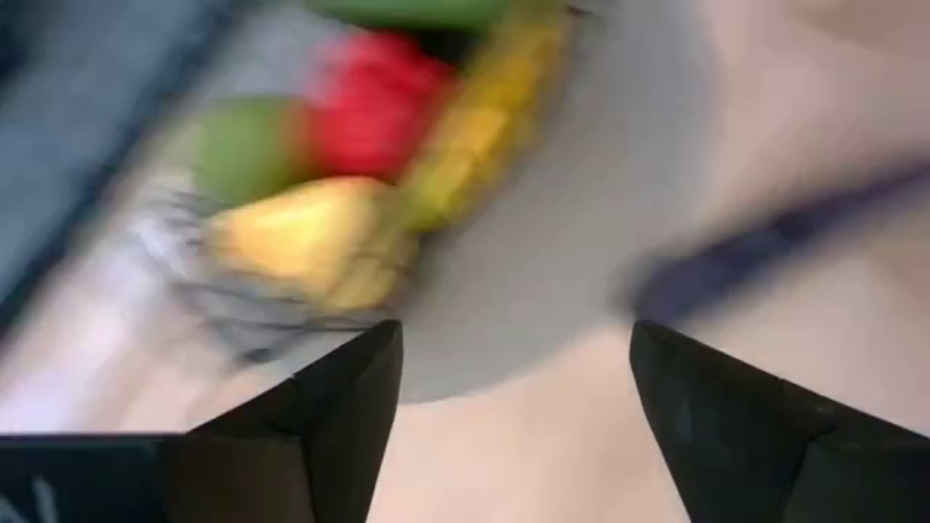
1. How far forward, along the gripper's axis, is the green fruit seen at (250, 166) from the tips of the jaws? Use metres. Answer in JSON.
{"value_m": 0.155}
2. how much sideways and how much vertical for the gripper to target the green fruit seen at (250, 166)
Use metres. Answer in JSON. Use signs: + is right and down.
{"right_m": -0.127, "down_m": -0.020}
